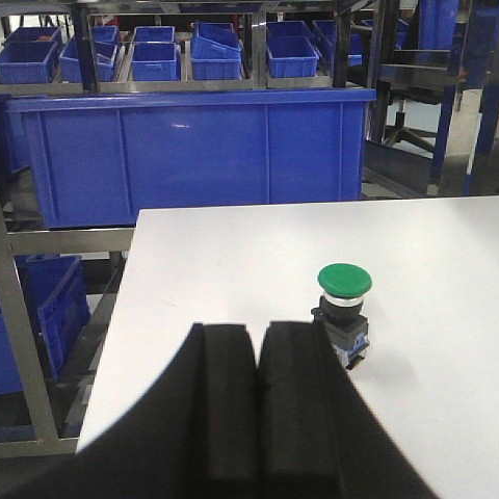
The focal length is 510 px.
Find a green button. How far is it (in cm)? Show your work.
Pixel: (342, 280)
Opposite edges: (318, 280), (371, 280)
Size in the image = 371 - 318 = 53 px
True size ~ 3.6 cm
Distance = focal length * true size / size in the image = 510 * 3.6 / 53 = 34.6 cm
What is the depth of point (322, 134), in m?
0.676
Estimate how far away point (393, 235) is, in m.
0.561
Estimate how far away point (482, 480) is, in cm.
29.4
